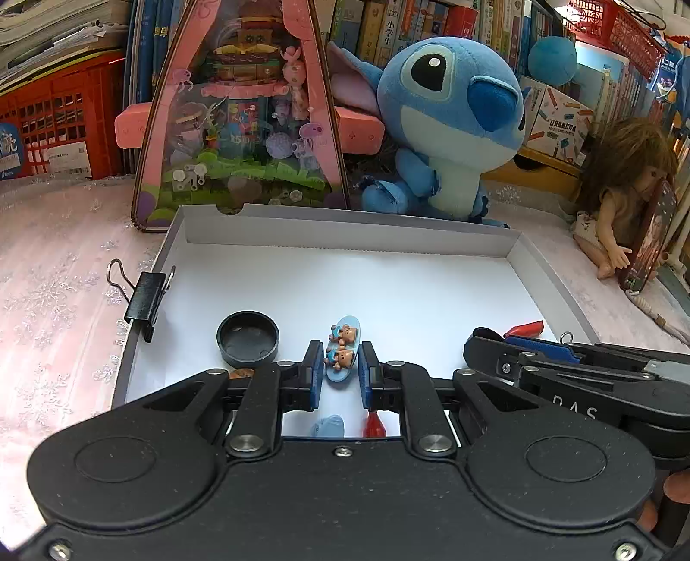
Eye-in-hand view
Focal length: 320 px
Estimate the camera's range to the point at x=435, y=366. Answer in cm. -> 18.7
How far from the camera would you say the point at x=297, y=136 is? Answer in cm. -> 21.9
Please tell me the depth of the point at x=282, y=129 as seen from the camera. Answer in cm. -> 21.5
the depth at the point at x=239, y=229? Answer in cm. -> 22.6
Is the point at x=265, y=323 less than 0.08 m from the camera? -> no
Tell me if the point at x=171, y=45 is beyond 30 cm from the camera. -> no
